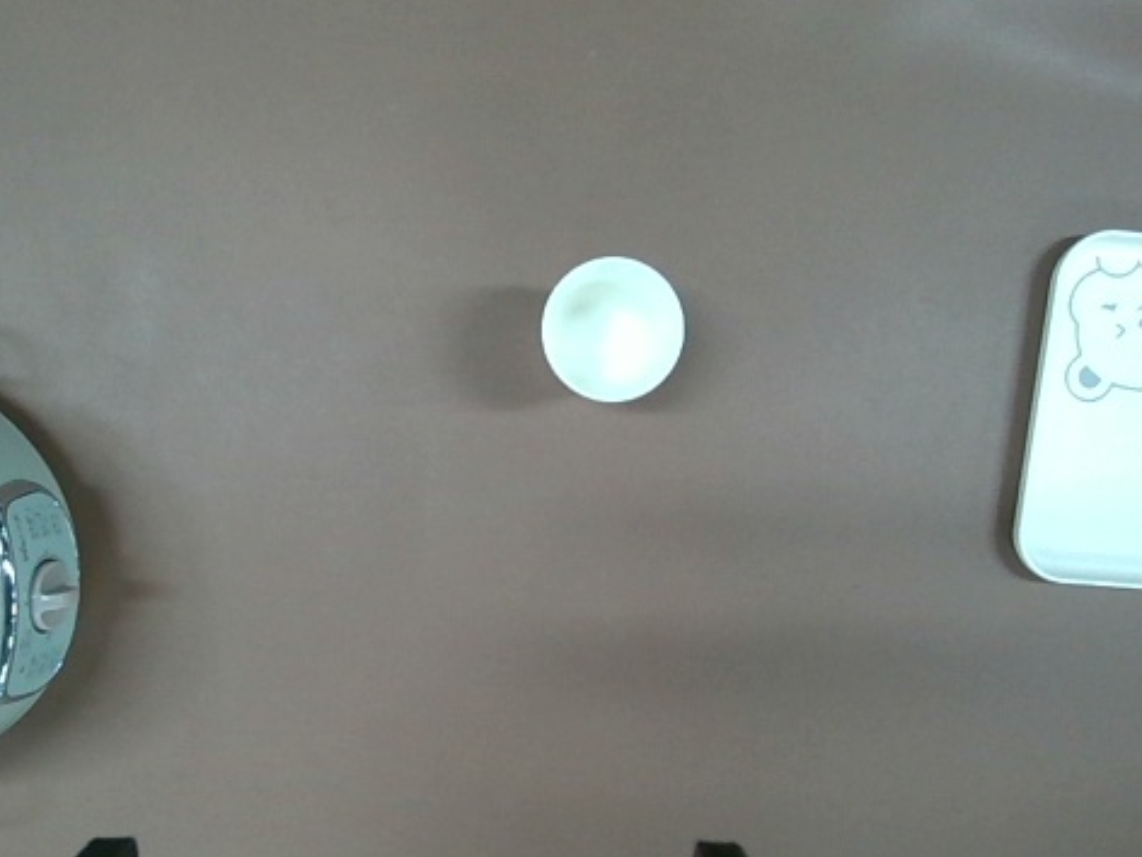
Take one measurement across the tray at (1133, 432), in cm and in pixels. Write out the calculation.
Actual size: about 22.6 cm
Edges: (1126, 231), (1126, 587)
Size in pixels = 587 - 231 = 356 px
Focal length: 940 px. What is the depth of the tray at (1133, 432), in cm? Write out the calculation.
Distance from the camera = focal length * actual size / size in pixels = 940 * 22.6 / 356 = 59.7 cm
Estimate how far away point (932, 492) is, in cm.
60.3
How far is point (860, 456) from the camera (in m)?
0.600
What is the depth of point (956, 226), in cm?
58.5
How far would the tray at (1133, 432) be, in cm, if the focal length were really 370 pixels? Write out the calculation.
Distance from the camera = focal length * actual size / size in pixels = 370 * 22.6 / 356 = 23.5 cm
